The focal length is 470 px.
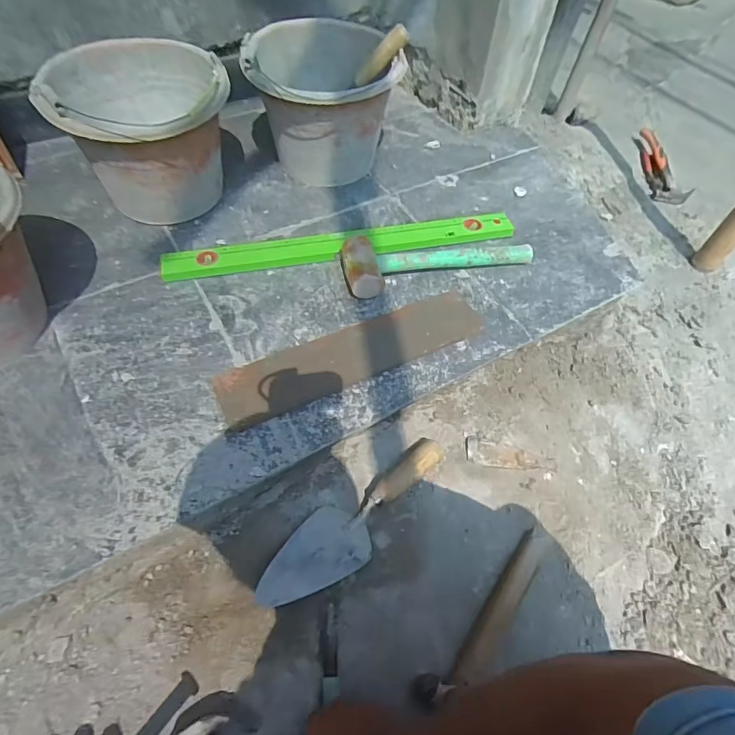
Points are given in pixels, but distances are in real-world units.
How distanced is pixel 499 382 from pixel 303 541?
1.338ft

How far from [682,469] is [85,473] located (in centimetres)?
89.7

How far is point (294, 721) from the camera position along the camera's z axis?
0.509 metres

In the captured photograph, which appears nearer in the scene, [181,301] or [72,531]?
[72,531]

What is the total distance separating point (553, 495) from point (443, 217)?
0.526 meters

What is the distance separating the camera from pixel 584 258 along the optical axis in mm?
826

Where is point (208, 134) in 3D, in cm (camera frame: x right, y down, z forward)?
(-25.3, -36.9, 74.0)

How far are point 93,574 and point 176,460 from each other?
14.3cm

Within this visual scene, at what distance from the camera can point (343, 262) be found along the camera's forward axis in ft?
2.479

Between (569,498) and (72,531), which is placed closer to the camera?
(72,531)

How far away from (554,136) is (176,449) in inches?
54.41

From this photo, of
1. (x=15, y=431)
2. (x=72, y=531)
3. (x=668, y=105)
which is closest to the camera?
(x=72, y=531)

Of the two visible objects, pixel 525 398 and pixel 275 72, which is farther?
pixel 275 72

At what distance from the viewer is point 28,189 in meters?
0.850

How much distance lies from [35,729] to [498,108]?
4.177 feet

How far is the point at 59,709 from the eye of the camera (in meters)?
0.492

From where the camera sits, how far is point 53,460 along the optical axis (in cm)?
55.7

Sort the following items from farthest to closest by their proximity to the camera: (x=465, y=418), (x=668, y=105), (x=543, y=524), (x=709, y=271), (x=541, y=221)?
1. (x=668, y=105)
2. (x=709, y=271)
3. (x=541, y=221)
4. (x=465, y=418)
5. (x=543, y=524)

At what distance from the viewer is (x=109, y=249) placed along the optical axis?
2.552 feet

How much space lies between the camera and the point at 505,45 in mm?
936

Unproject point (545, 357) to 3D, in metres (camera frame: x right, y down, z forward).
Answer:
(0.312, -0.018, 0.815)

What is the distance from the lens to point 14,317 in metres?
0.567

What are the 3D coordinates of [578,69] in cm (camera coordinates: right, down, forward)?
(63.5, -89.7, 140.6)
